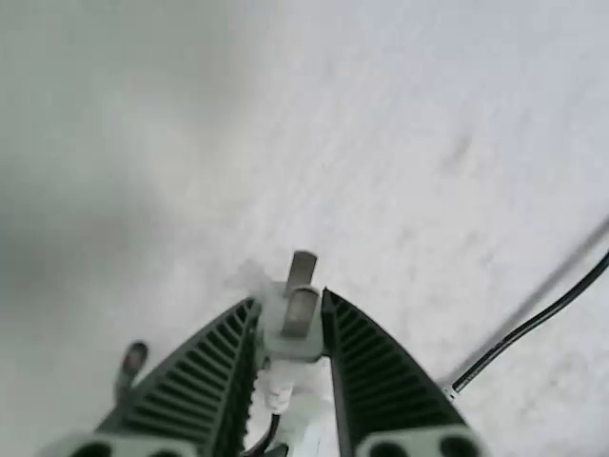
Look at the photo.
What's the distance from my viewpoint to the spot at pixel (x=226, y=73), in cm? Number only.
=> 15.1
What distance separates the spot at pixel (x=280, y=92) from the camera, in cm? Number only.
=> 15.4
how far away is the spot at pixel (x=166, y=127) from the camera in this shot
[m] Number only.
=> 0.160
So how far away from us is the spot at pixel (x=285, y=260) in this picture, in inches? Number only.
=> 7.4
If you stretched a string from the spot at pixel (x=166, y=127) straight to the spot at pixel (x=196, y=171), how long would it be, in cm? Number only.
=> 2.0
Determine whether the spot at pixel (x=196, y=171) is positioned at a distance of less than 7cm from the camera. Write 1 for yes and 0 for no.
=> 0
